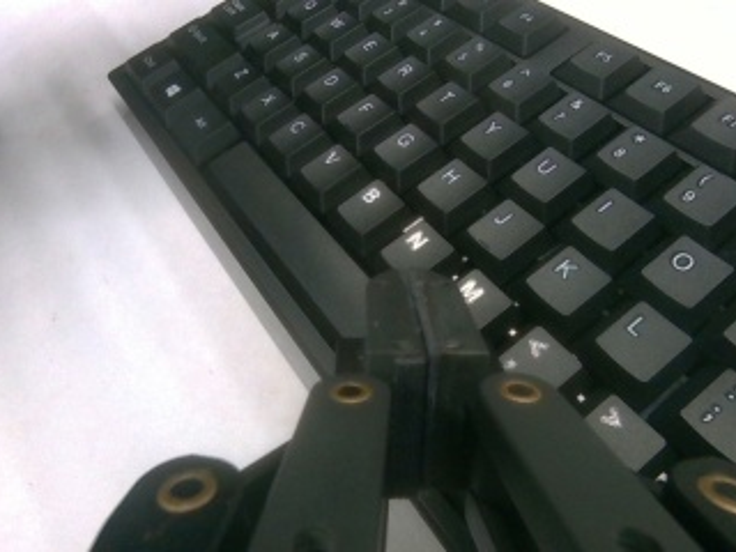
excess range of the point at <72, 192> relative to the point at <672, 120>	54 millimetres.
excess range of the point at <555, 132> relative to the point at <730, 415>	41 millimetres.
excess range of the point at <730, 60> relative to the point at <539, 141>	28 millimetres.
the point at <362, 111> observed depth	147 millimetres.
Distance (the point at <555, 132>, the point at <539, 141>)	6 millimetres.
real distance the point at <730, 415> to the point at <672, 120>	75 millimetres.
